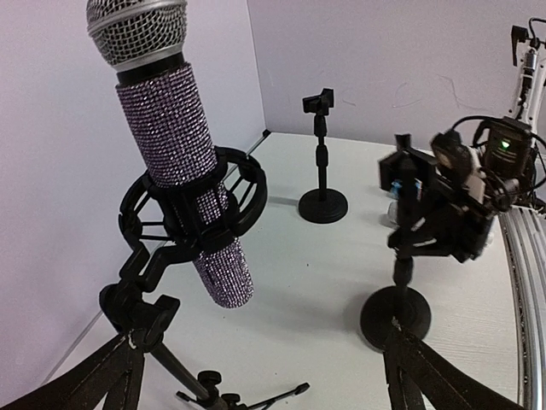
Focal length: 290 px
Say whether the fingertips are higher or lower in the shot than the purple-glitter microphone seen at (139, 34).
lower
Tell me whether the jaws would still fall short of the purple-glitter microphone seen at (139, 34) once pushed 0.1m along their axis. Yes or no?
no
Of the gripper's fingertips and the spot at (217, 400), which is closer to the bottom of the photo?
the spot at (217, 400)
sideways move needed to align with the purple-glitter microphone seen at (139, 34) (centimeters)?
5.3cm left
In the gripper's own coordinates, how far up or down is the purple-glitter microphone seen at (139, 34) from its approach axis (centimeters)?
10.7cm up
